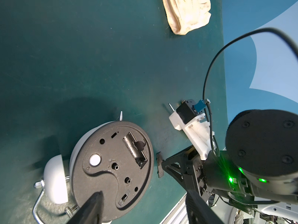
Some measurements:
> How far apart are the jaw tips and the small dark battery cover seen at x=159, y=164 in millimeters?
197 millimetres
